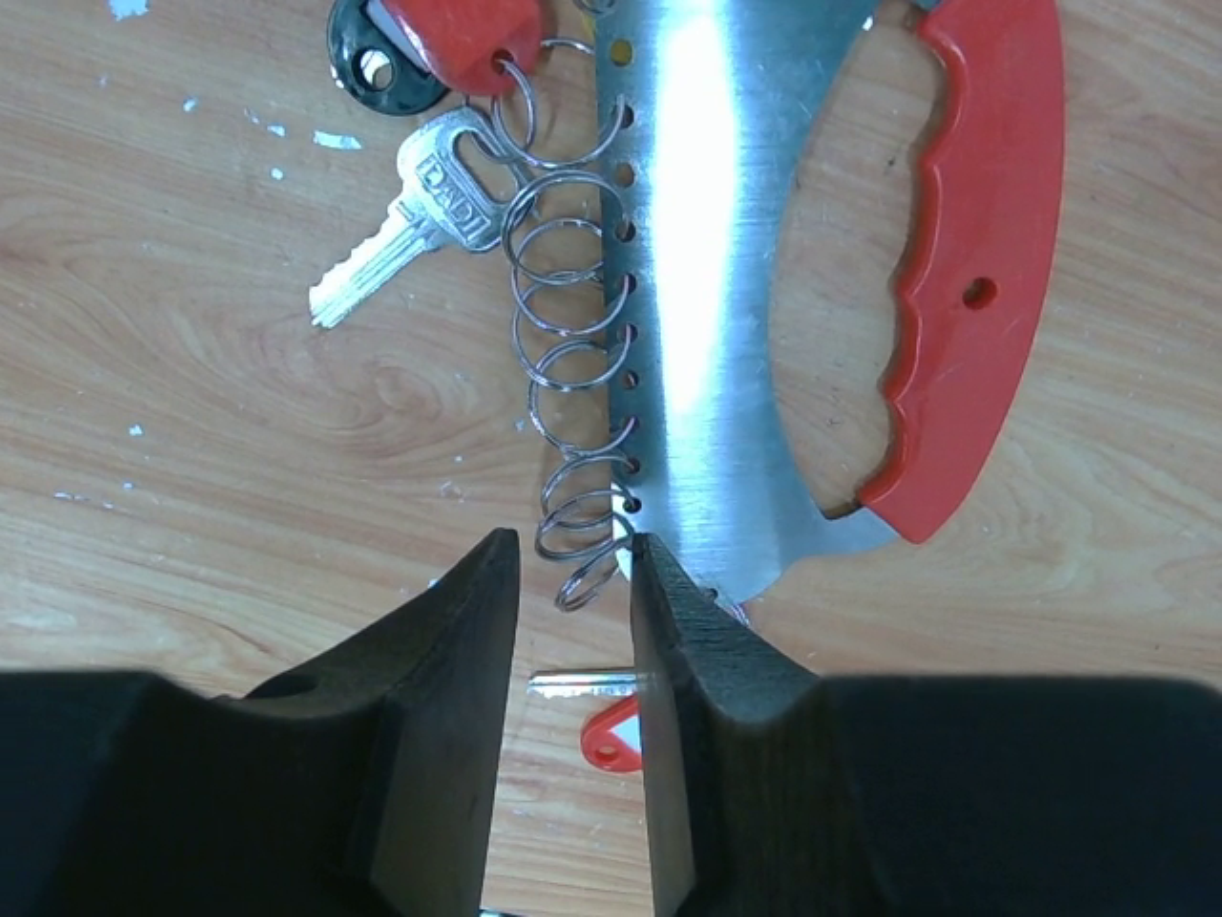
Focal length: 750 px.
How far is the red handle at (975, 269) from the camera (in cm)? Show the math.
True size ≈ 2.8 cm
Opposite edges: (907, 261), (1049, 279)
Size in the image = √((1049 − 907)² + (279 − 261)²) = 143 px
Depth = focal length × true size ÷ size in the image = 750 × 2.8 ÷ 143 = 14.7 cm
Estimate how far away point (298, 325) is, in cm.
15.3
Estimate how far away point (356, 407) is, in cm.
16.1
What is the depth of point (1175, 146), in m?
0.14
